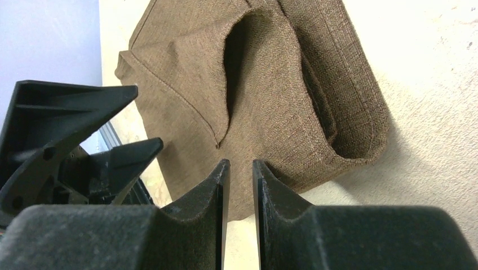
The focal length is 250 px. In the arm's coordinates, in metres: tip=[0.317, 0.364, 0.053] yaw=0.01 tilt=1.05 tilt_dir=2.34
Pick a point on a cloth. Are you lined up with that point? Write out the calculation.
Cloth: pixel (249, 71)
Where the gripper would land if lowered straight down: (283, 153)
Error right in the image: about -0.015 m
Error up in the image: about 0.056 m
Image right, in the arm's axes = (cos(yaw), sin(yaw)) = (cos(0.01), sin(0.01)) = (1.000, 0.010)
Image up, in the arm's axes = (-sin(yaw), cos(yaw)) = (-0.010, 1.000)
Move = error right * image right + error up * image up = -0.015 * (1.000, 0.010) + 0.056 * (-0.010, 1.000) = (-0.016, 0.056) m
New position = tip + move = (0.317, 0.364) + (-0.016, 0.056) = (0.301, 0.420) m
Length of the move = sqrt((-0.016)^2 + 0.056^2) = 0.058 m
Lined up (within 0.02 m)? 0.058 >= 0.02, so no
